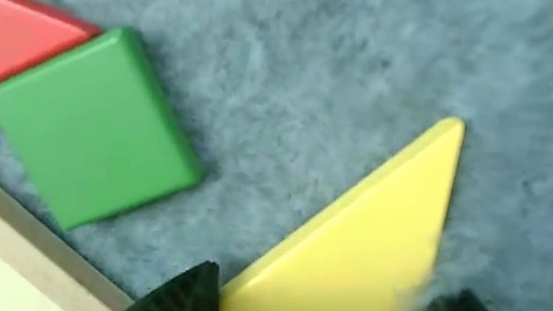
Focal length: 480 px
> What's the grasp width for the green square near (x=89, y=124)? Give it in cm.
About 3.5 cm
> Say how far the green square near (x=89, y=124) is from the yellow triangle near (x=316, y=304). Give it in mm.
About 67 mm
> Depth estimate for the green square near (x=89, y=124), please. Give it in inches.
About 4.1 in
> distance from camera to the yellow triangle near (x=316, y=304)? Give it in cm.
About 11.7 cm
